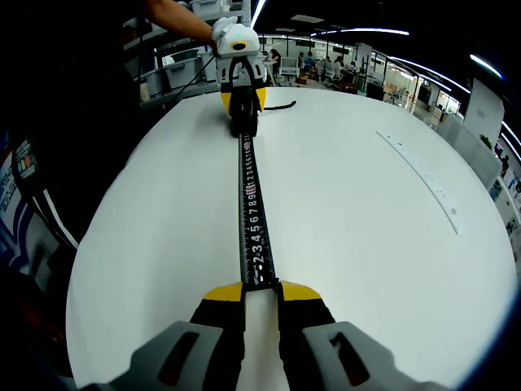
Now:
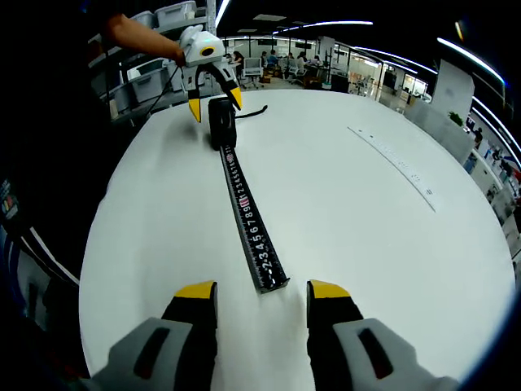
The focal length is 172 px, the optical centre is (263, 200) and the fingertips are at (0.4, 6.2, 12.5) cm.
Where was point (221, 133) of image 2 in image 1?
[241, 121]
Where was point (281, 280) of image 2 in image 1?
[270, 279]
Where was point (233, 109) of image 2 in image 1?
[256, 97]
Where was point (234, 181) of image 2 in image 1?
[246, 168]
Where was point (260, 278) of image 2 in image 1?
[247, 273]
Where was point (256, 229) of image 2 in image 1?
[256, 219]
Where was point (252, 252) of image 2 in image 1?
[246, 243]
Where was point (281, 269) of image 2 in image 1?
[272, 266]
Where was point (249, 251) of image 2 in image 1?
[243, 241]
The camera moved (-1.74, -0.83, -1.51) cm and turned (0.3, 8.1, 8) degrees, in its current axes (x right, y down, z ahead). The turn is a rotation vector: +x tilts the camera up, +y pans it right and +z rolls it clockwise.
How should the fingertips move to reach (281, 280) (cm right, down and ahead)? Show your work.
Match in image 1: (270, 279)
Lens distortion: small
With the camera's turn undone = (270, 279) rotated by (-0.3, -8.1, -8) degrees = (257, 280)
Shift in x = 257 - 281 = -24 px
Pixels from centre = 257 - 263 = -6 px
Depth = (focal length × move right - pixels from centre × move ahead) / shift = (172 × (-1.74) - (-6) × (-1.51)) / (-24) = (-299.28 - 9.06) / (-24) = -308.34 / (-24) = 12.8 cm
Right of the camera ≈ 1.5 cm
Down from the camera ≈ 6.5 cm
Offset = (right, down, depth) - fingertips = (1.5, 6.5, 12.8) - (0.4, 6.2, 12.5) = (1.1, 0.3, 0.3) cm
Between the fingers? yes
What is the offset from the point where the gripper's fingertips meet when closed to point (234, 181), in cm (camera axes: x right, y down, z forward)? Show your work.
Match in image 1: (246, 168)
Lens distortion: small
With the camera's turn undone = (246, 168) rotated by (-0.3, -8.1, -8) degrees = (217, 173)
Shift in x = 217 - 234 = -17 px
Pixels from centre = 217 - 263 = -46 px
Depth = (focal length × move right - pixels from centre × move ahead) / shift = (172 × (-1.74) - (-46) × (-1.51)) / (-17) = (-299.28 - 69.46) / (-17) = -368.74 / (-17) = 21.7 cm
Right of the camera = (x - centre x) × depth / focal length = (234 - 263) × 21.7 / 172 = -3.7 cm
Down from the camera = (y - centre y) × depth / focal length = (181 - 200) × 21.7 / 172 = -2.4 cm
Offset = (right, down, depth) - fingertips = (-3.7, -2.4, 21.7) - (0.4, 6.2, 12.5) = (-4.1, -8.6, 9.2) cm
Between the fingers? no
